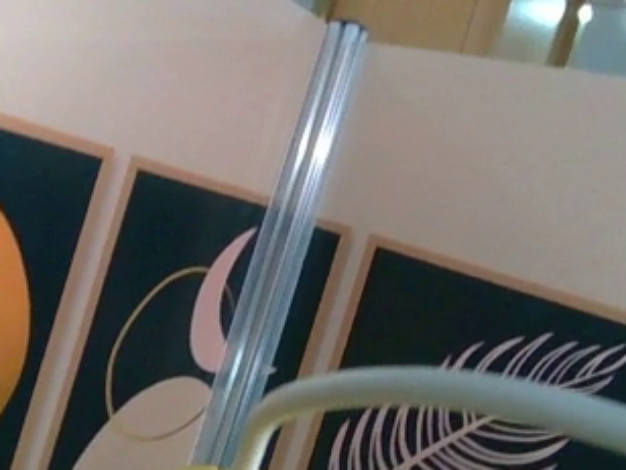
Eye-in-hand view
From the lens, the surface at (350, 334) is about 33.6 inches away.
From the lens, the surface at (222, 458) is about 34.8 inches away.
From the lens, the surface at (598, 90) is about 29.8 inches away.
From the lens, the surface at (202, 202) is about 30.9 inches away.
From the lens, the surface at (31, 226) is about 24.2 inches away.
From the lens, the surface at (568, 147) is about 30.2 inches away.
